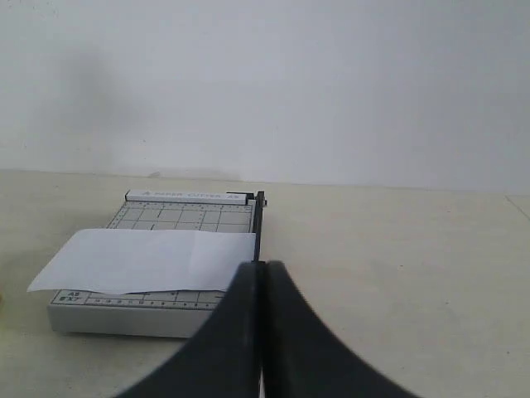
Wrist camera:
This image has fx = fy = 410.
Where along the depth axis is the white paper at (x=149, y=260), counting from the camera (centimetres)? Answer in a sentence.
The white paper at (x=149, y=260) has a depth from the camera of 43 centimeters.
Compute the distance along the gripper's forward axis from the finger tips to the cutter blade at (x=258, y=224). (Unit: centimetres) Answer in a sentence.
Ignoring sideways offset, the cutter blade at (x=258, y=224) is ahead of the fingertips along the approach axis by 36 centimeters.
In the wrist camera image, what side-to-side and up-down translation aligns the tool tip with the grey trimmer board at (x=124, y=315) (centimetres)? Answer in a sentence.
In the plane perpendicular to the gripper's axis, the tool must move to align with the grey trimmer board at (x=124, y=315) by 12 centimeters left and 17 centimeters down.
Work out how far the grey trimmer board at (x=124, y=315) is from the camera's viewpoint. (Unit: centimetres) Answer in a sentence.
Measured from the camera, the grey trimmer board at (x=124, y=315) is 37 centimeters away.
Give me the side offset to the white paper at (x=149, y=260), measured from the fingertips. (Unit: centimetres) Answer in a sentence.
To line the gripper up with the white paper at (x=149, y=260), it needs to move 11 centimeters left.
